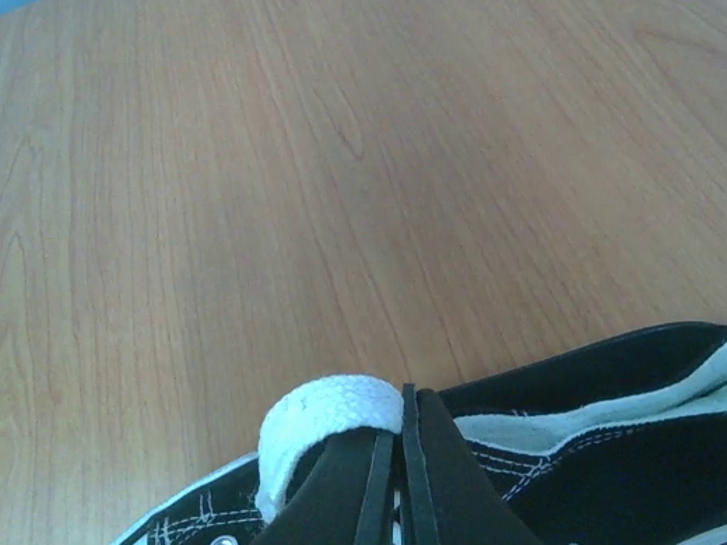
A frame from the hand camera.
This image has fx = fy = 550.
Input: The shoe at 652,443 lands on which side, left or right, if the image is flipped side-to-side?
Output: left
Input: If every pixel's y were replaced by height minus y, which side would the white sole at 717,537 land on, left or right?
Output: right
